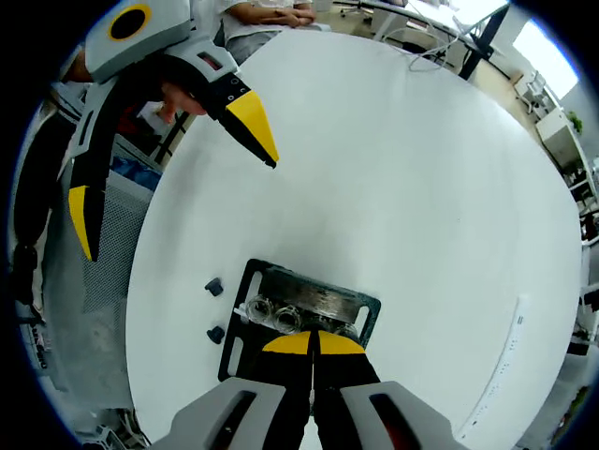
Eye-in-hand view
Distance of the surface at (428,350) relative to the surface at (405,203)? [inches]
6.7
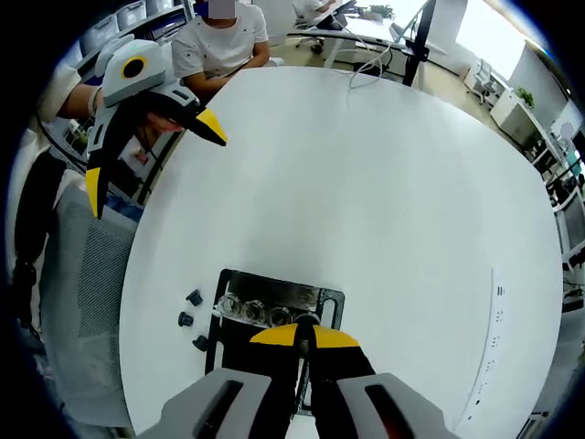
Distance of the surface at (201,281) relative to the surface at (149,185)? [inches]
53.8
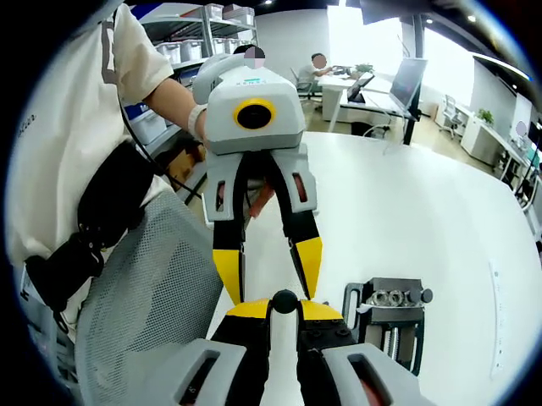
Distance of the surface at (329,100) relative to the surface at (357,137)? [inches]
80.0
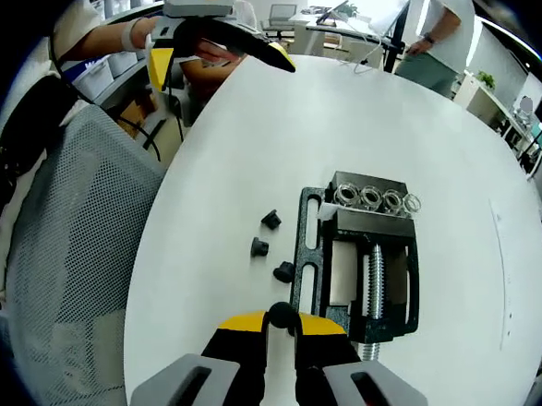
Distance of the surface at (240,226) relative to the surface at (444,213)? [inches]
10.6
